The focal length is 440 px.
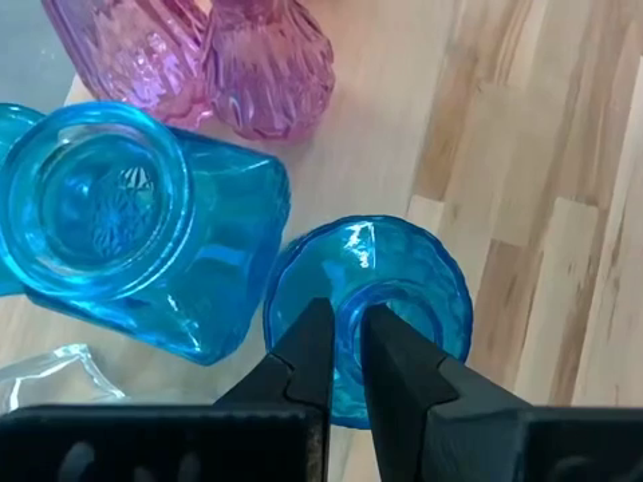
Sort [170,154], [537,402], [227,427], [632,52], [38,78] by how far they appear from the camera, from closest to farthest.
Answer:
[227,427], [170,154], [537,402], [632,52], [38,78]

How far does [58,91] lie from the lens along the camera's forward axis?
131.1 centimetres

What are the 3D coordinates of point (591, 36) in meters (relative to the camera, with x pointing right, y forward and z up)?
(0.241, 0.390, 0.182)

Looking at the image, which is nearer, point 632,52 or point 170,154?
point 170,154

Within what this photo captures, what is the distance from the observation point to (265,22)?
0.510ft

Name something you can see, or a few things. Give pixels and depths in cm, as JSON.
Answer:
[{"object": "teal vase", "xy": [413, 288], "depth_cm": 11.1}]

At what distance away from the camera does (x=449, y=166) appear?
375 millimetres

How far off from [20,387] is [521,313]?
34.1 centimetres

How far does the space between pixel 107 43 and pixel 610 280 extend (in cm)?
38.3

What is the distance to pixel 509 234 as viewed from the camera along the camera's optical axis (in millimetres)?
362

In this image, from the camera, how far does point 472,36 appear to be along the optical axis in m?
0.40

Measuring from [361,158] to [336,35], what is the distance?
72 millimetres

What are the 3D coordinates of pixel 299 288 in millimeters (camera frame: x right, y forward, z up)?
(-6, 115, -13)

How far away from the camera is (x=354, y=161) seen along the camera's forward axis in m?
0.23

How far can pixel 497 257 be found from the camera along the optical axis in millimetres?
359

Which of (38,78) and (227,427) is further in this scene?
(38,78)

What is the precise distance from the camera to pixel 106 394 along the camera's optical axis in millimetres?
206

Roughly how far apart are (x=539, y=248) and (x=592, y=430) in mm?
359
